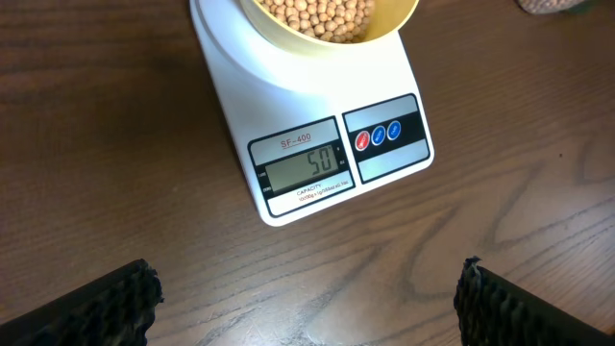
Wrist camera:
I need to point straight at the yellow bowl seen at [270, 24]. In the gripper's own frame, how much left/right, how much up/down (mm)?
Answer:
left: 20 mm; up: 70 mm
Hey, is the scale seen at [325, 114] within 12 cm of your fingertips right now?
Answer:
no
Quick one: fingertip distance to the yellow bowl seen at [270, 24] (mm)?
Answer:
134 mm
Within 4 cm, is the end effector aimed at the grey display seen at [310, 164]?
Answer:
yes
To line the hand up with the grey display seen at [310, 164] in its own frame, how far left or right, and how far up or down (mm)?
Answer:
right: 1 mm; down: 20 mm
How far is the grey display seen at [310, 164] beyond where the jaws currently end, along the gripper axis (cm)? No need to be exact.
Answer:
13 cm
